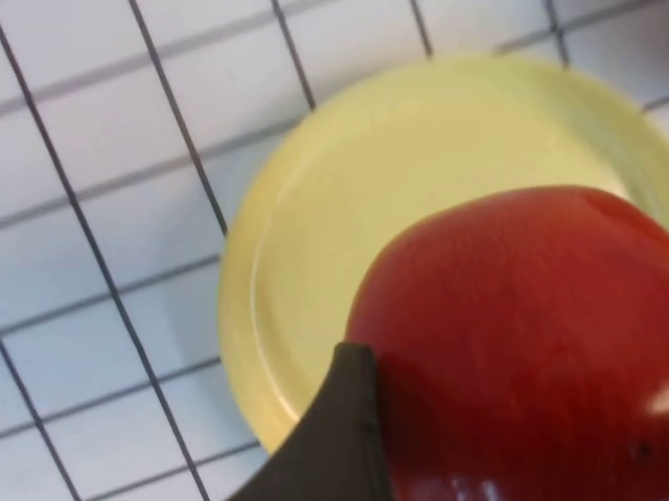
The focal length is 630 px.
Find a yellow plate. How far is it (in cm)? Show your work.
Pixel: (425, 138)
Edge pixels: (219, 322), (615, 95)
Span in the image = √((615 − 219)² + (322 − 95)²) = 456 px
Real span ≈ 17.6 cm
Depth = focal length × real span / span in the image = 630 × 17.6 / 456 = 24.3 cm
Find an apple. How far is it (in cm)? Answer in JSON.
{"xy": [512, 315], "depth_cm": 9.2}
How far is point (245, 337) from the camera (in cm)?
26.2
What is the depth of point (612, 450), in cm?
8.4
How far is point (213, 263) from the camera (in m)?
0.262
